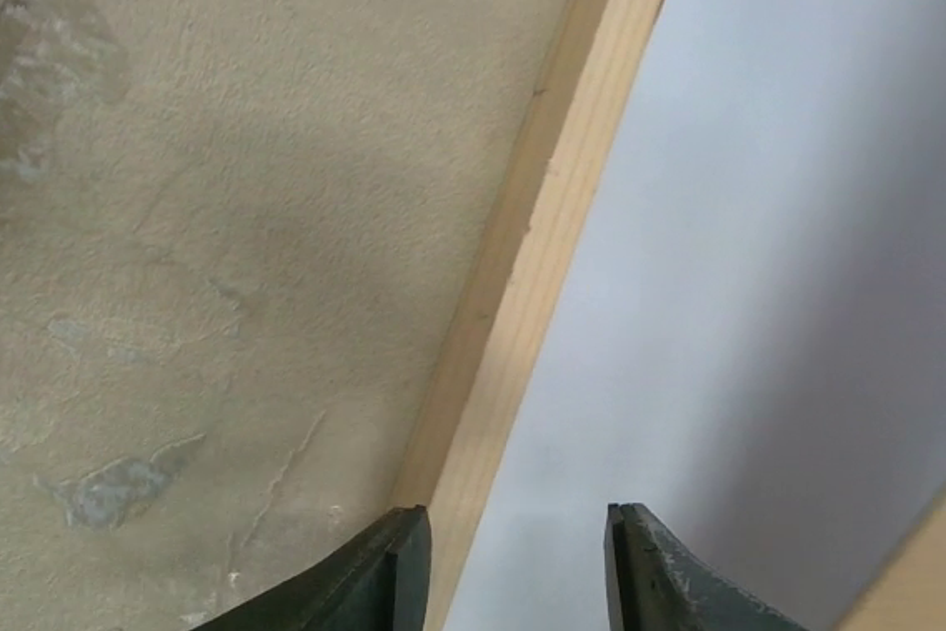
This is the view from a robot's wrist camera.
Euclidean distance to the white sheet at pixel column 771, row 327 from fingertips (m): 0.137
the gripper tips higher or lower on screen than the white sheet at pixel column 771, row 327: lower
